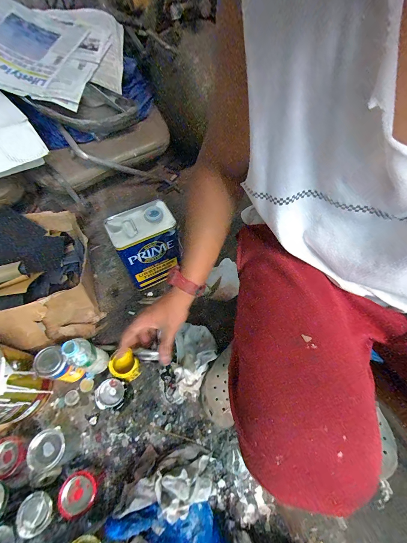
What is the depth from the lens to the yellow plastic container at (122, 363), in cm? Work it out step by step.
Opposite edges: (129, 348), (129, 382)
Physical size across the line of sight ≈ 8.8 cm
Apparent size = 382 - 348 = 34 px
Focal length ≈ 250 px
Distance = focal length · physical size / apparent size = 250 · 8.8 / 34 = 64.7 cm
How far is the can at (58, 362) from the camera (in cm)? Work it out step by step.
Opposite edges: (33, 370), (84, 370)
Physical size across the line of sight ≈ 12.8 cm
Apparent size = 84 - 33 = 51 px
Distance = focal length · physical size / apparent size = 250 · 12.8 / 51 = 62.7 cm
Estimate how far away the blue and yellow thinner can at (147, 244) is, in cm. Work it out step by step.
Opposite edges: (133, 208), (165, 280)
Physical size across the line of sight ≈ 23.4 cm
Apparent size = √((165 - 133)² + (280 - 208)²) = 79 px
Distance = focal length · physical size / apparent size = 250 · 23.4 / 79 = 74.1 cm
